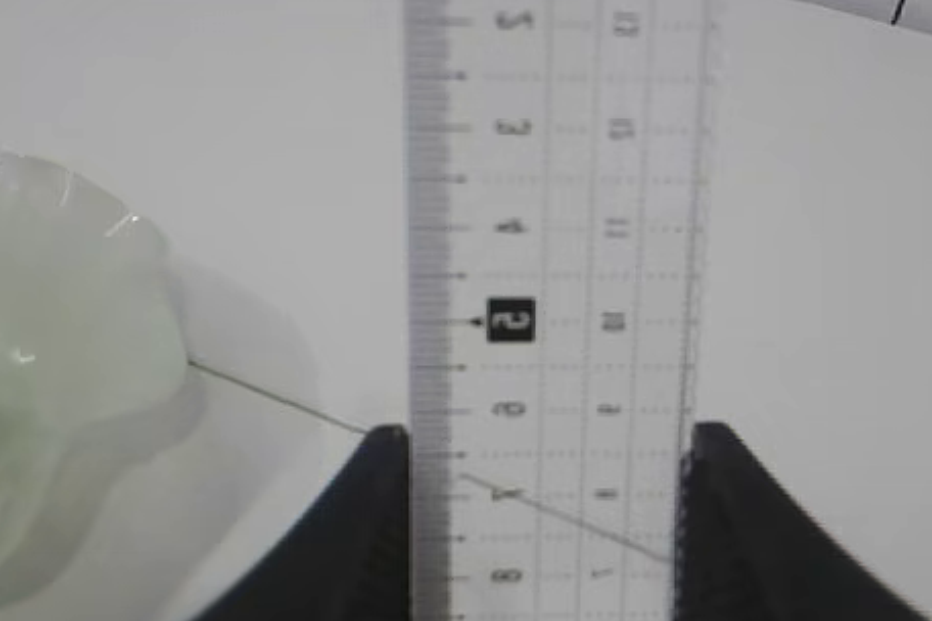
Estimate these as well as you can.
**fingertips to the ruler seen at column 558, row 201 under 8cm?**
yep

